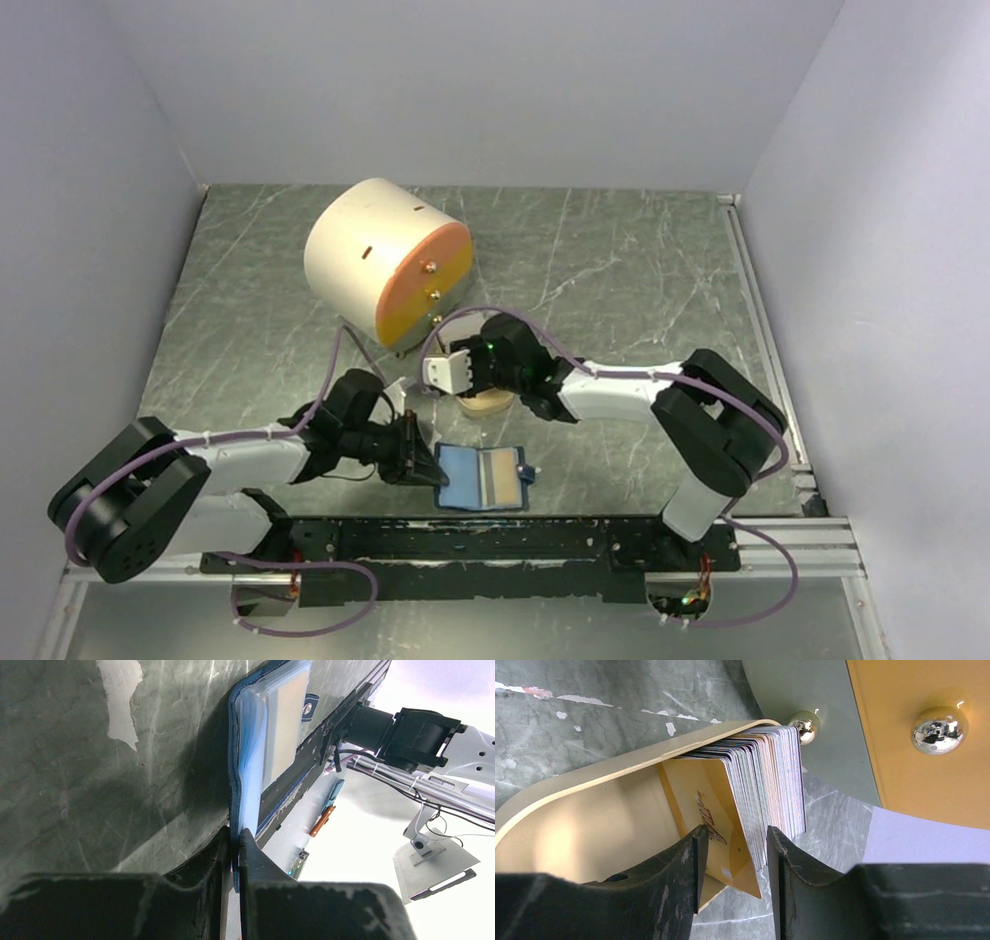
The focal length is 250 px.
claw tip to the dark blue cover located at [235, 788] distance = 2.9 cm
